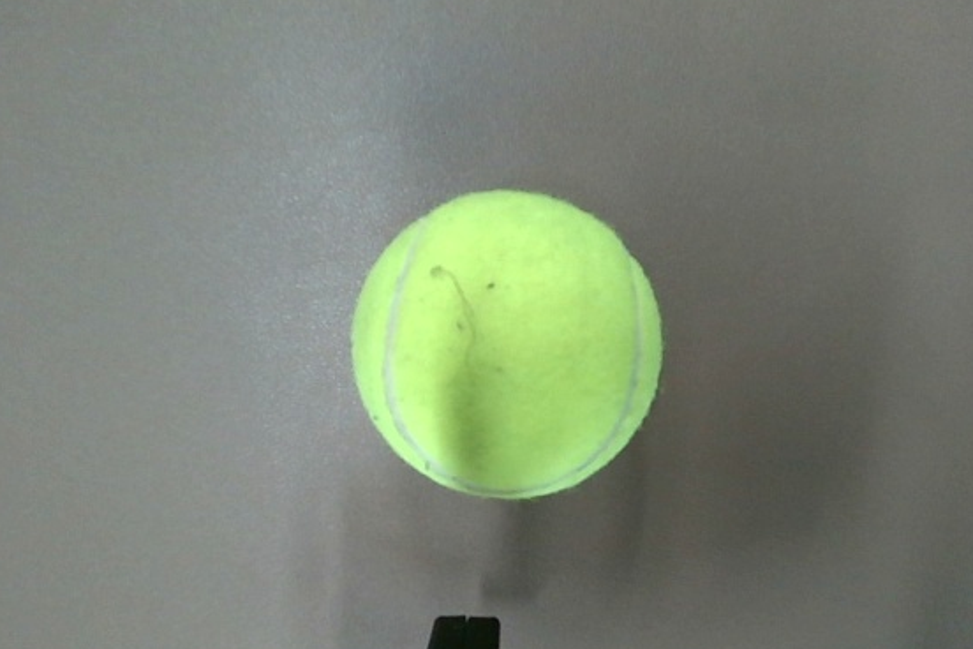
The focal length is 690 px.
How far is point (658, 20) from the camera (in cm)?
15.9
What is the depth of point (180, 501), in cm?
17.6
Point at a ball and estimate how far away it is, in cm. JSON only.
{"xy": [506, 344], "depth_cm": 11.5}
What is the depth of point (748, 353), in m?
0.170
